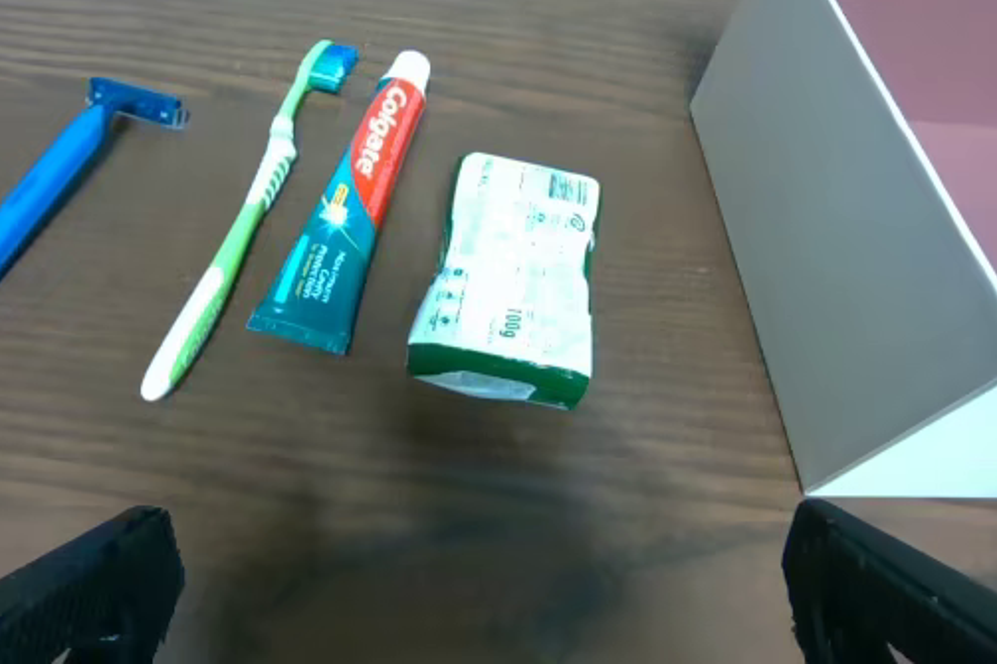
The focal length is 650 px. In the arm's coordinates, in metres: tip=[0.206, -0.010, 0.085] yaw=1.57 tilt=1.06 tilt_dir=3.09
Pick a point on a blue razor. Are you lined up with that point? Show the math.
Blue razor: at (28, 197)
Spot straight below the gripper: (426, 630)
Gap right in the image ≈ -0.150 m
Gap up in the image ≈ 0.134 m
Image right, in the arm's axes = (cos(yaw), sin(yaw)) = (cos(1.57), sin(1.57)) = (0.001, 1.000)
Image up, in the arm's axes = (-sin(yaw), cos(yaw)) = (-1.000, 0.001)
Move = gap right × image right + gap up × image up = -0.150 × (0.001, 1.000) + 0.134 × (-1.000, 0.001) = (-0.134, -0.150) m
New position = tip + move = (0.206, -0.010) + (-0.134, -0.150) = (0.072, -0.160) m
Length of the move = √((-0.134)² + (-0.150)²) = 0.201 m
Lined up (within 0.02 m)? 0.201 ≥ 0.02, so no
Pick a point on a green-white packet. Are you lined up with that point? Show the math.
Green-white packet: at (506, 278)
Spot straight below the gripper: (426, 630)
Gap right in the image ≈ 0.019 m
Gap up in the image ≈ 0.098 m
Image right, in the arm's axes = (cos(yaw), sin(yaw)) = (cos(1.57), sin(1.57)) = (0.001, 1.000)
Image up, in the arm's axes = (-sin(yaw), cos(yaw)) = (-1.000, 0.001)
Move = gap right × image right + gap up × image up = 0.019 × (0.001, 1.000) + 0.098 × (-1.000, 0.001) = (-0.098, 0.019) m
New position = tip + move = (0.206, -0.010) + (-0.098, 0.019) = (0.108, 0.009) m
Length of the move = √((-0.098)² + 0.019²) = 0.100 m
Lined up (within 0.02 m)? 0.100 ≥ 0.02, so no
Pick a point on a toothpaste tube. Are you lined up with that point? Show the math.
Toothpaste tube: at (345, 211)
Spot straight below the gripper: (426, 630)
Gap right in the image ≈ -0.037 m
Gap up in the image ≈ 0.135 m
Image right, in the arm's axes = (cos(yaw), sin(yaw)) = (cos(1.57), sin(1.57)) = (0.001, 1.000)
Image up, in the arm's axes = (-sin(yaw), cos(yaw)) = (-1.000, 0.001)
Move = gap right × image right + gap up × image up = -0.037 × (0.001, 1.000) + 0.135 × (-1.000, 0.001) = (-0.135, -0.037) m
New position = tip + move = (0.206, -0.010) + (-0.135, -0.037) = (0.071, -0.047) m
Length of the move = √((-0.135)² + (-0.037)²) = 0.140 m
Lined up (within 0.02 m)? 0.140 ≥ 0.02, so no
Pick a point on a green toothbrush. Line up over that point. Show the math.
Green toothbrush: at (234, 256)
Spot straight below the gripper: (426, 630)
Gap right in the image ≈ -0.075 m
Gap up in the image ≈ 0.118 m
Image right, in the arm's axes = (cos(yaw), sin(yaw)) = (cos(1.57), sin(1.57)) = (0.001, 1.000)
Image up, in the arm's axes = (-sin(yaw), cos(yaw)) = (-1.000, 0.001)
Move = gap right × image right + gap up × image up = -0.075 × (0.001, 1.000) + 0.118 × (-1.000, 0.001) = (-0.118, -0.075) m
New position = tip + move = (0.206, -0.010) + (-0.118, -0.075) = (0.088, -0.085) m
Length of the move = √((-0.118)² + (-0.075)²) = 0.140 m
Lined up already (within 0.02 m)? 0.140 ≥ 0.02, so no
